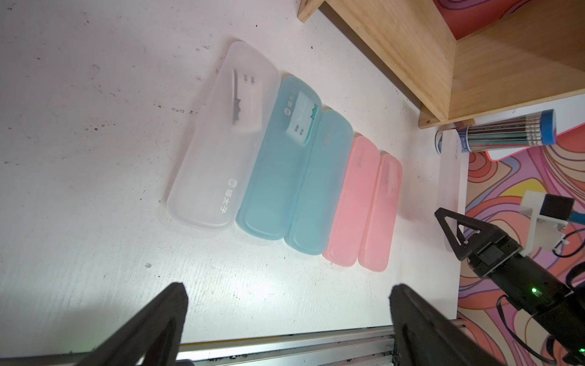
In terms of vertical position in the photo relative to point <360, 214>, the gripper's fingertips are further down.
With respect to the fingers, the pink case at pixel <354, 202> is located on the right.
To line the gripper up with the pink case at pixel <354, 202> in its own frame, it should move 11.1 cm to the right and 11.6 cm down.
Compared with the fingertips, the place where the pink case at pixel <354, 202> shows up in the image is higher.
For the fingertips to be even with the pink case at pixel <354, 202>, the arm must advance 25.4 cm.
